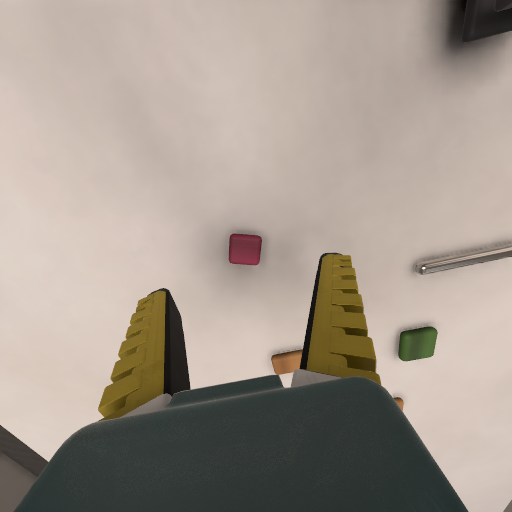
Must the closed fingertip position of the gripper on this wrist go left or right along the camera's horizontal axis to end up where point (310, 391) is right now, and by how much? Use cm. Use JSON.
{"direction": "right", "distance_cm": 1.9}

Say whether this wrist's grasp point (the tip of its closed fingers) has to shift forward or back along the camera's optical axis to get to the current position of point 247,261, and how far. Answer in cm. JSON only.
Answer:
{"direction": "forward", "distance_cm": 6.3}

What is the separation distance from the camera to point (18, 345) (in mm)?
247

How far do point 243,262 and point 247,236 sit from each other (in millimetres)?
29

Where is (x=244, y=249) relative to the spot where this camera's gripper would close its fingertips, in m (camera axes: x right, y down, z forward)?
(-0.005, -0.030, 0.057)

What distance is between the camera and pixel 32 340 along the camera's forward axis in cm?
24.5

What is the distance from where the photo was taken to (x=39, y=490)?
3.6cm

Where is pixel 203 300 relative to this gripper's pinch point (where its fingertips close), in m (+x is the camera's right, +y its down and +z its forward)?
(-0.057, 0.031, 0.091)

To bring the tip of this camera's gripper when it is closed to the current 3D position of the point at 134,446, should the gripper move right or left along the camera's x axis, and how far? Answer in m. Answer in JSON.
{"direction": "left", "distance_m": 0.019}

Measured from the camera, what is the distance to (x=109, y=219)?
189 mm

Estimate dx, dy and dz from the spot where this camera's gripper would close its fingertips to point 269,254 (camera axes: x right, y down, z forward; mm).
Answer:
(22, -25, 71)

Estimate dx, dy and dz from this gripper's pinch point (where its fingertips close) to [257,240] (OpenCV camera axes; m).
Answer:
(0.008, -0.039, 0.054)

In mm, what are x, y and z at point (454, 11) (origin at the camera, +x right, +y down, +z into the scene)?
(148, -182, 140)

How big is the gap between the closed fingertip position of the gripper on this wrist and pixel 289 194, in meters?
0.10

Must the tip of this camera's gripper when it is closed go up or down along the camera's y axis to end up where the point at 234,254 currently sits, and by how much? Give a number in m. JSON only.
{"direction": "up", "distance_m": 0.025}

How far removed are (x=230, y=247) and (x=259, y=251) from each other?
0.03 meters

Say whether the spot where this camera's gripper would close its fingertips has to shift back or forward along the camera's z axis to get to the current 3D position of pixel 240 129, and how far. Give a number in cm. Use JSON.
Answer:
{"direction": "forward", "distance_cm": 2.6}

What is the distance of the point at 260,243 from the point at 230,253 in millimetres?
33

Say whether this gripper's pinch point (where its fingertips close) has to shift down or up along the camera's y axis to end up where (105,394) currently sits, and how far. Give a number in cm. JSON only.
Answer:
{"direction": "down", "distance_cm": 2.4}

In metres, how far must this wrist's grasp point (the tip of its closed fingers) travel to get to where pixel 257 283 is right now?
0.09
